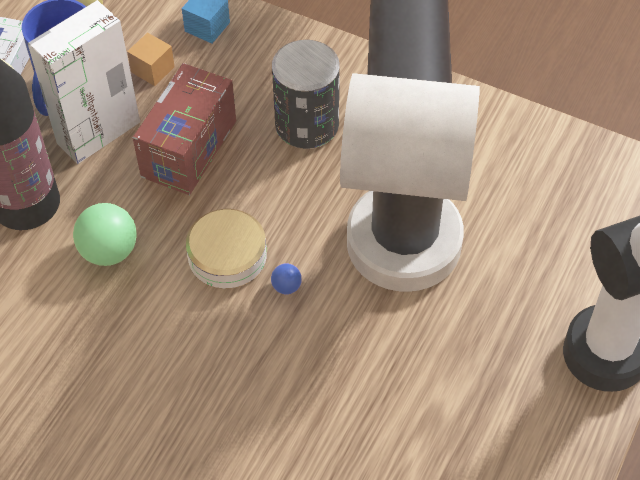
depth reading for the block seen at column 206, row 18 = 1.50 metres
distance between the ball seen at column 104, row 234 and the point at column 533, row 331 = 0.46 metres
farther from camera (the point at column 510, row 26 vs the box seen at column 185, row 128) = The point at column 510, row 26
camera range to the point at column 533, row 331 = 1.31 metres
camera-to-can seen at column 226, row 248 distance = 1.33 metres
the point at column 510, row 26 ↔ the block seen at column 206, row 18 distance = 1.02 metres
